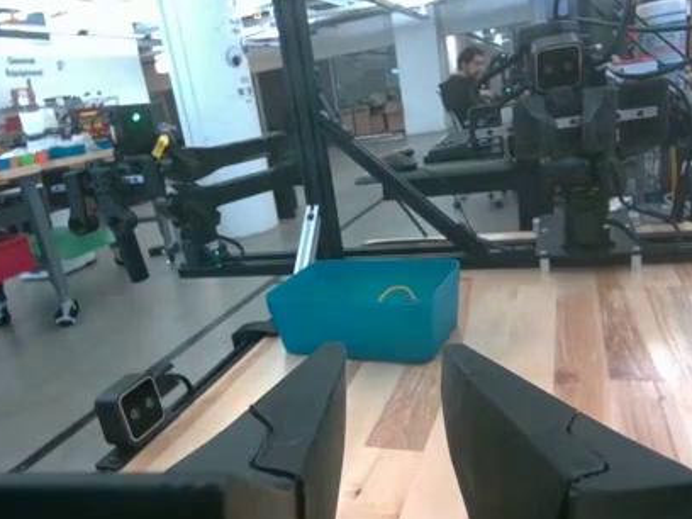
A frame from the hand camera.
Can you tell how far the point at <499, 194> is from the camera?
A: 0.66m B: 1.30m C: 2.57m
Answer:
B: 1.30m
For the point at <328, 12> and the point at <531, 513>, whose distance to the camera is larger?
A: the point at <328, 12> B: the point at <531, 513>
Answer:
A: the point at <328, 12>
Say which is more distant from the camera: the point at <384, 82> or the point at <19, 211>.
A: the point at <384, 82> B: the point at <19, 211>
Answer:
A: the point at <384, 82>
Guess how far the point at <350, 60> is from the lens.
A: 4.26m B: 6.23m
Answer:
A: 4.26m
